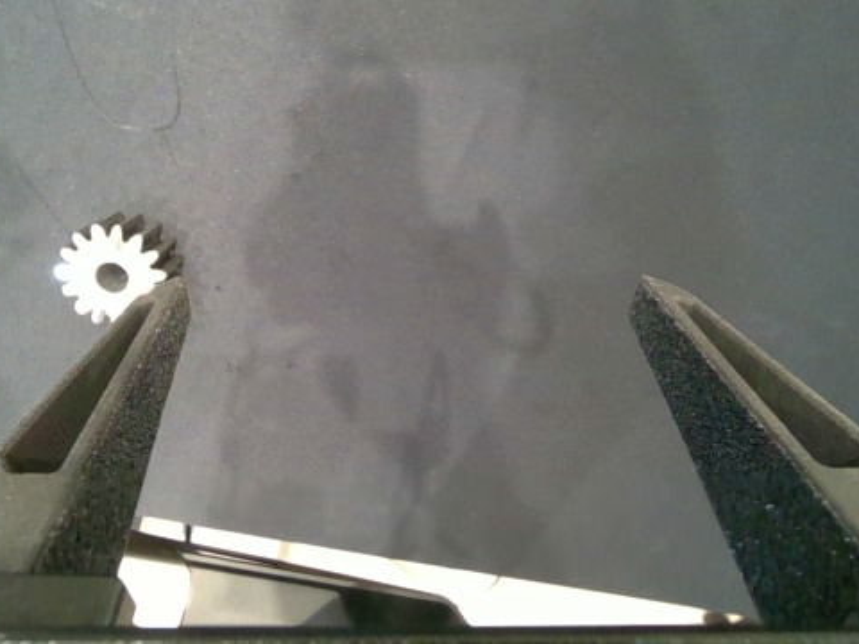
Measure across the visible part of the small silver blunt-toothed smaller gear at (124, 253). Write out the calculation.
Physical span ≈ 5.4 cm
Edge pixels: (68, 296), (159, 228)
Apparent span = √((159 - 68)² + (296 - 228)²) = 114 px
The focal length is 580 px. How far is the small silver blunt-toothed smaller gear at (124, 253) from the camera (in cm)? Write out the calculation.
Distance = focal length · physical span / apparent span = 580 · 5.4 / 114 = 27.5 cm
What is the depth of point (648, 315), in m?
0.12
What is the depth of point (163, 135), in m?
0.28
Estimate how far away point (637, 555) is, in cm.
37.4
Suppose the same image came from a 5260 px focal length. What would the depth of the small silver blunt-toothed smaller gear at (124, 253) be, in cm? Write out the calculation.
Distance = focal length · physical span / apparent span = 5260 · 5.4 / 114 = 249.2 cm
